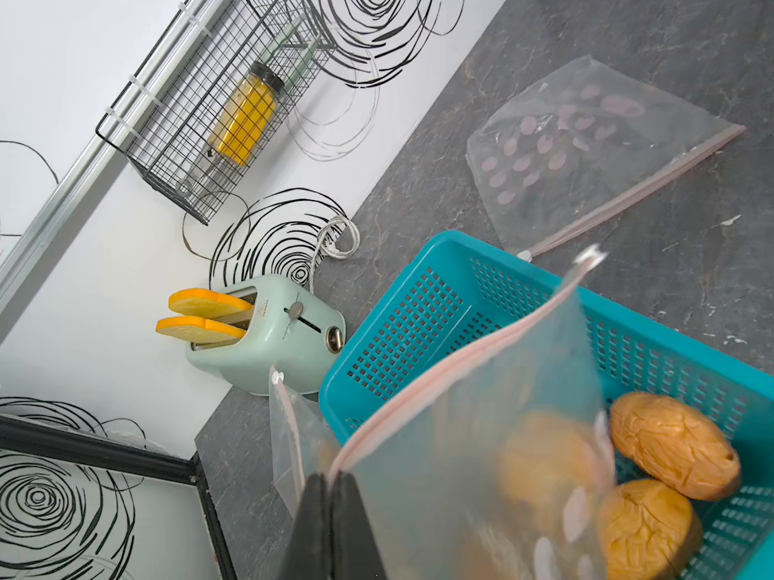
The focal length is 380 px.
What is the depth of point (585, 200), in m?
0.488
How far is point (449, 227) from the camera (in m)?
0.609
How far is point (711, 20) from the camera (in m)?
0.490
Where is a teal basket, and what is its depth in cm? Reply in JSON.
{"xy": [465, 288], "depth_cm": 49.8}
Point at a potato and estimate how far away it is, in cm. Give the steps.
Pixel: (661, 432)
Edge pixels: (656, 478), (697, 410)
Size in pixels = sqrt((697 - 656)^2 + (478 - 410)^2) = 79 px
Real size: about 5.8 cm
Depth = focal length * real size / size in pixels = 380 * 5.8 / 79 = 27.9 cm
